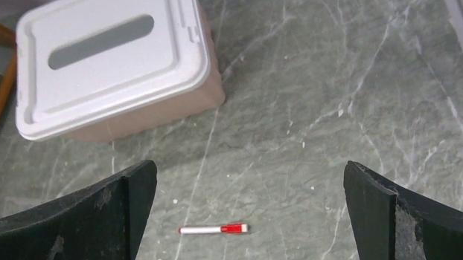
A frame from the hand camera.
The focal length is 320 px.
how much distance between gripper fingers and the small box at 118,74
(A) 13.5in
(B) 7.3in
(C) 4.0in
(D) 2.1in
(A) 13.5in
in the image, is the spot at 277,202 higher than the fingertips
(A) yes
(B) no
(B) no
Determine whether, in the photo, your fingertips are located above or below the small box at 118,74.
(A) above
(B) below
(B) below
